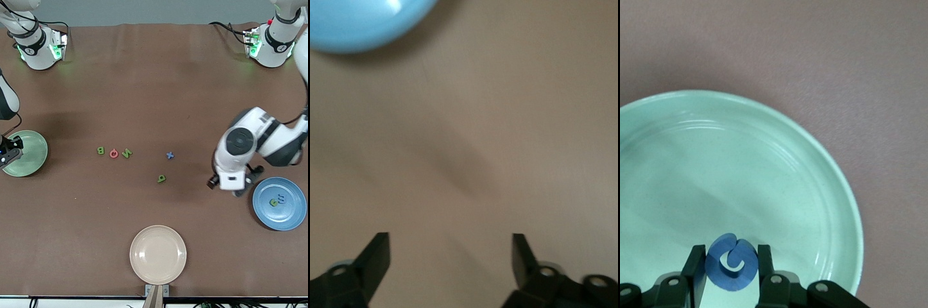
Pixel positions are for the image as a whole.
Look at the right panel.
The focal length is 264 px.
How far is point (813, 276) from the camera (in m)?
0.179
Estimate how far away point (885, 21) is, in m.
0.154
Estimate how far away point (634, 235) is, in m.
0.183
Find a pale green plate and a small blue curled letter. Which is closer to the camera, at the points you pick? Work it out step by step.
Pale green plate: pixel (699, 170), depth ≈ 17.3 cm
Small blue curled letter: pixel (730, 262), depth ≈ 14.2 cm
Compare the depths: 14.2 < 17.3
Closer to the camera: small blue curled letter
